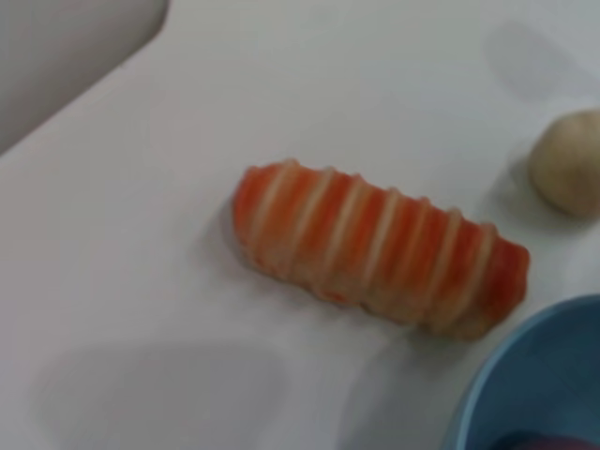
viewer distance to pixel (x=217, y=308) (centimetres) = 27
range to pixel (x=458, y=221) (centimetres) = 26
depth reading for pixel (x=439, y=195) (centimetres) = 32
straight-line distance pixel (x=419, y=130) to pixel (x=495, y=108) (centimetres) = 5
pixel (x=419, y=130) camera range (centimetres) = 34
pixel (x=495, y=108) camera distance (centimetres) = 36
